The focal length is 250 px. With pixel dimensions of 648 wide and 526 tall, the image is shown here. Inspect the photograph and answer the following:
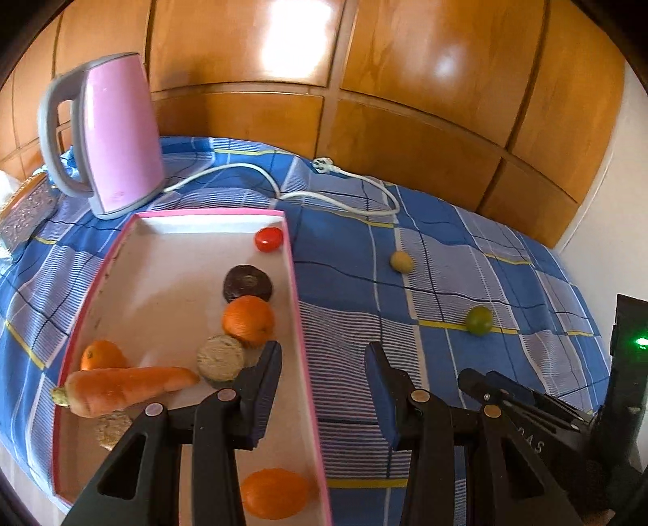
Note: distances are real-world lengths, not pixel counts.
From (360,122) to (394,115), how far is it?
0.064 meters

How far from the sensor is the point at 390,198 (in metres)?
0.395

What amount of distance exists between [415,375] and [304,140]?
41.7cm

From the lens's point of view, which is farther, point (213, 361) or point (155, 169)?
point (155, 169)

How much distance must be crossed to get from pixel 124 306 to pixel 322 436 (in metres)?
0.200

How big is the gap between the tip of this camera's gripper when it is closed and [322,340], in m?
0.073

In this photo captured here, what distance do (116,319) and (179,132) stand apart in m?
0.409

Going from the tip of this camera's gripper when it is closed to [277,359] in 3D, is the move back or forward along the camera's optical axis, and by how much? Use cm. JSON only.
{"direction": "back", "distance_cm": 2.4}

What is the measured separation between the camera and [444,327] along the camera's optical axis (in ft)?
0.772

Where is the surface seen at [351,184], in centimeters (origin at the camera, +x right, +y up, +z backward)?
(4.9, 16.0, -38.6)

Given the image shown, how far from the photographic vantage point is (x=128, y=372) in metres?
0.115

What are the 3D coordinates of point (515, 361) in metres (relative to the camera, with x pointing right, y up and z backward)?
(0.226, -0.093, -0.214)

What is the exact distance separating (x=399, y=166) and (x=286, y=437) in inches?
18.66

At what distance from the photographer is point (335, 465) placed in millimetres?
133

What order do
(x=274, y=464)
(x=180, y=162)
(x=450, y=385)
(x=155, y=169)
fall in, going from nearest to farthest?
1. (x=274, y=464)
2. (x=450, y=385)
3. (x=155, y=169)
4. (x=180, y=162)

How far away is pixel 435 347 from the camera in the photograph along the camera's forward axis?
0.217 m

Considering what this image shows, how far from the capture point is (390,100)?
34.1 cm

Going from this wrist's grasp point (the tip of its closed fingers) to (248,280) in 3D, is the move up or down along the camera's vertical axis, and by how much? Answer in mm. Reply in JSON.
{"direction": "up", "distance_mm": 36}

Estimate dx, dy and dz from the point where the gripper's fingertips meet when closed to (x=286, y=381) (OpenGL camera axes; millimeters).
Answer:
(-25, -37, -39)

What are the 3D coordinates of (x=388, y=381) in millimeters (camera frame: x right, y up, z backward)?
(25, -37, -85)

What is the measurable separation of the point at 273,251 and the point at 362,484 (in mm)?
227

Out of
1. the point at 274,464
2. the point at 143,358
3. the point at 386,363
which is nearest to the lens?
the point at 386,363

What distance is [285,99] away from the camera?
34.7cm

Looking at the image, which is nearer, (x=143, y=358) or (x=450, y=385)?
(x=143, y=358)

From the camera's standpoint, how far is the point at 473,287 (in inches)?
11.29

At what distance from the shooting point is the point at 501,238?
1.347 feet

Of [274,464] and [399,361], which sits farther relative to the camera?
[399,361]
